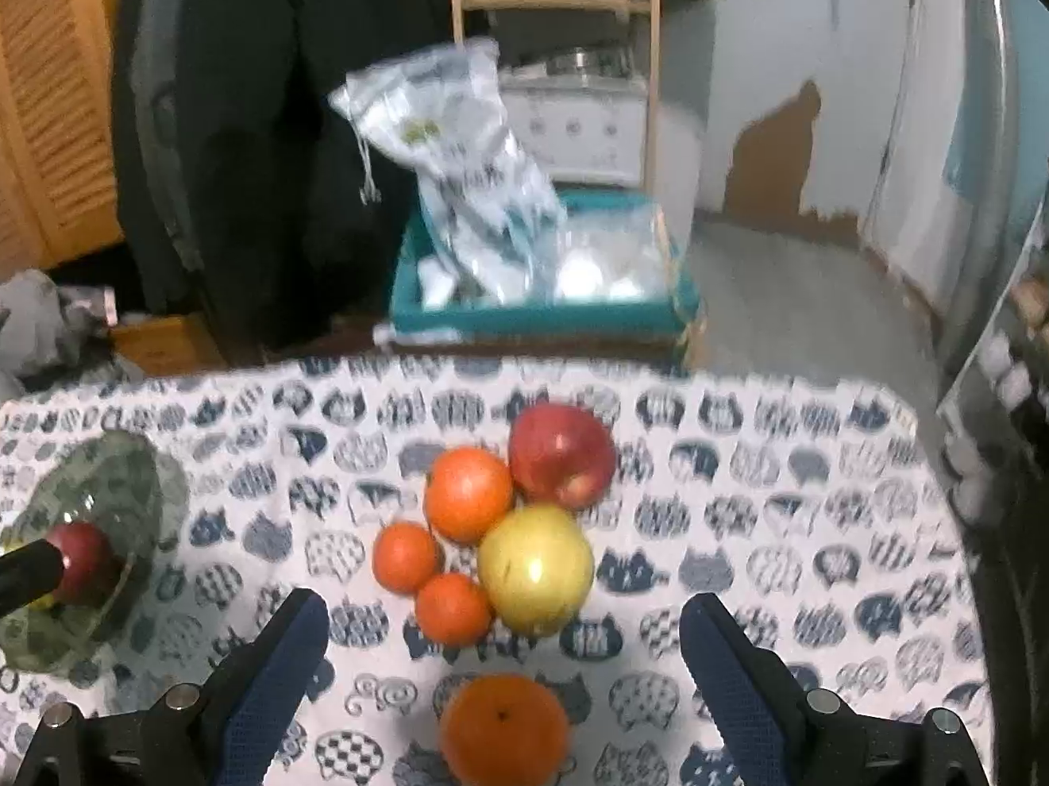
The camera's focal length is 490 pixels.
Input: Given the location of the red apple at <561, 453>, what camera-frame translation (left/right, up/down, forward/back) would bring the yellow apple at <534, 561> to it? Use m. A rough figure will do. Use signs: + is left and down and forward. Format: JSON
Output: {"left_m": -0.02, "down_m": -0.06, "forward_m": 0.04}
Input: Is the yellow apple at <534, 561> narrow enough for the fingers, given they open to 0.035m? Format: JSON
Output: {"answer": false}
